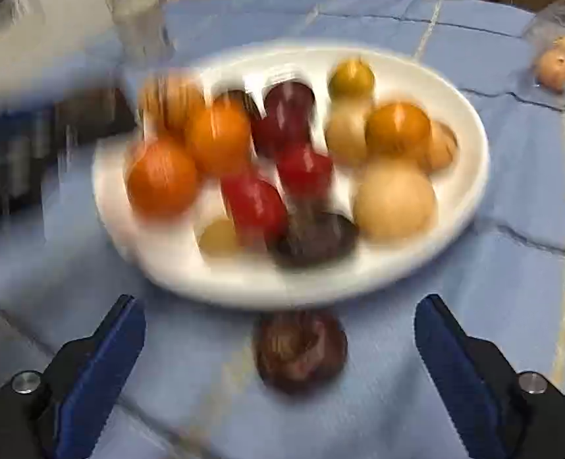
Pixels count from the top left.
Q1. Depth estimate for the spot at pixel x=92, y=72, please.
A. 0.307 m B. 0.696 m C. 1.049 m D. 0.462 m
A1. D.

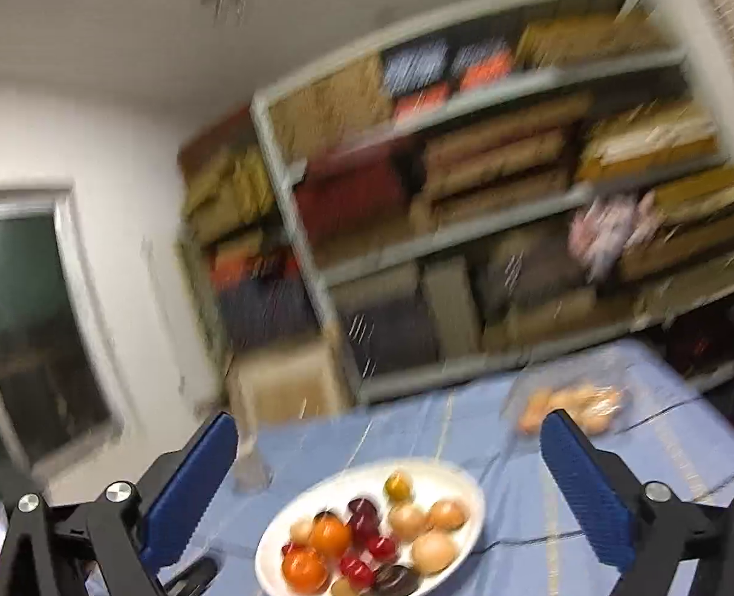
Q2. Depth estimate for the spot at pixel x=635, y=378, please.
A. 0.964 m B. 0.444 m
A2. B.

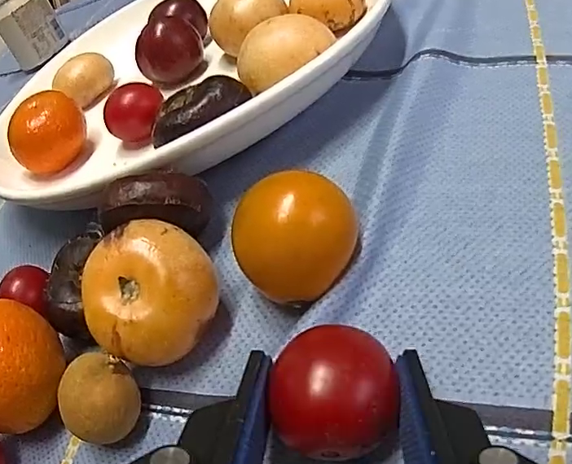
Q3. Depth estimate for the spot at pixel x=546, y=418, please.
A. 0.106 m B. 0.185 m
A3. A.

